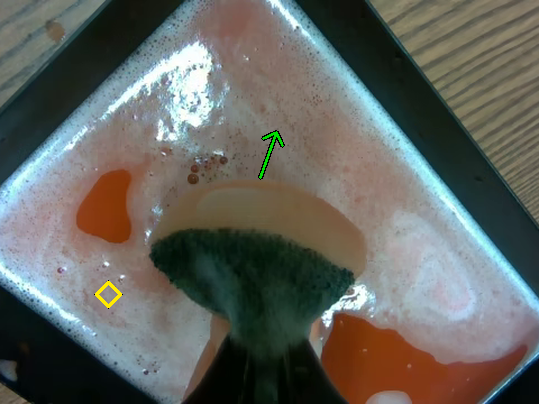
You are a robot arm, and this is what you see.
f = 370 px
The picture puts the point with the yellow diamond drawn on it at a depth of 167mm.
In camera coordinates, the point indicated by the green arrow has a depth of 164mm.
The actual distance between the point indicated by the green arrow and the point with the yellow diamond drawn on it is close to 107mm.
